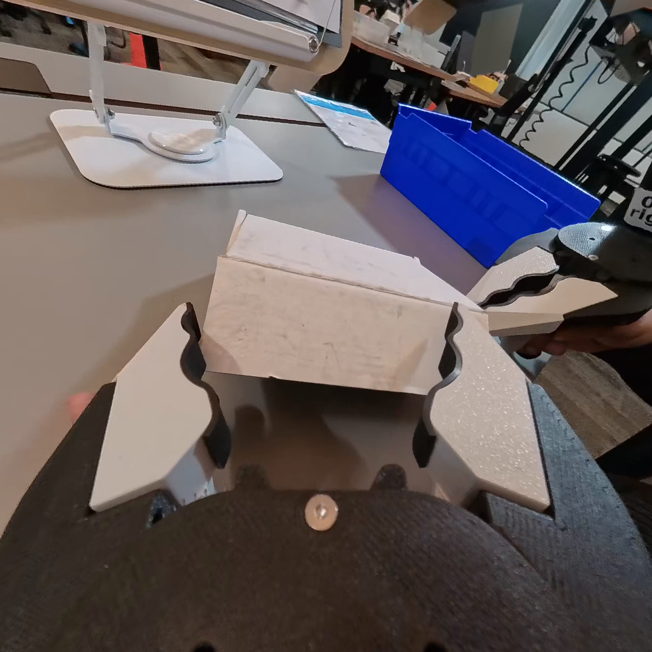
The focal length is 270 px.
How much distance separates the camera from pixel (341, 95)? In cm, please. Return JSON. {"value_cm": 246.1}
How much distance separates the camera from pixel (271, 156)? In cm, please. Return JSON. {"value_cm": 41.5}
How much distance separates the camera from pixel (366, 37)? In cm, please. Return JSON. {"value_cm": 194.0}
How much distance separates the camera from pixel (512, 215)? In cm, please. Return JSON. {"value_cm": 34.4}
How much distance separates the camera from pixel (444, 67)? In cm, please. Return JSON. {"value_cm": 332.4}
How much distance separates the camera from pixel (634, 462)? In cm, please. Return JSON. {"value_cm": 36.3}
